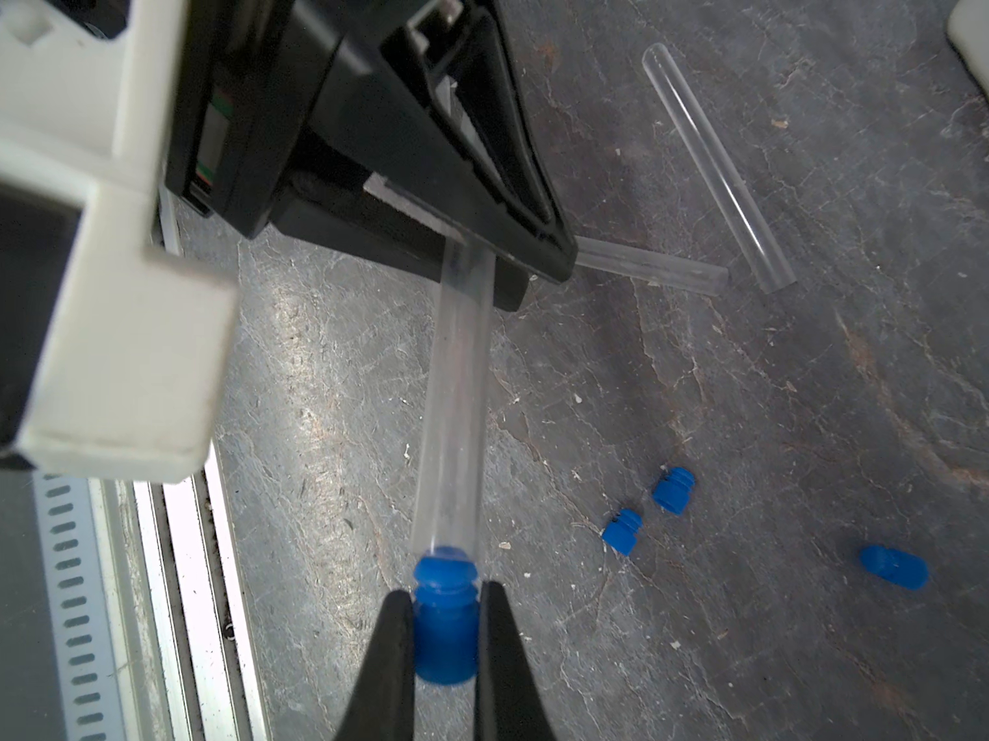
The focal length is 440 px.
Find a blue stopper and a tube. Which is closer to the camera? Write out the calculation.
Blue stopper: at (899, 566), depth ≈ 21.7 cm
Tube: at (773, 271), depth ≈ 24.0 cm
Comparison: 21.7 < 24.0
Closer to the camera: blue stopper
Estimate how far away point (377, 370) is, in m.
0.266
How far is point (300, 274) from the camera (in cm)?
27.7
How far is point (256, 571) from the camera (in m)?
0.265
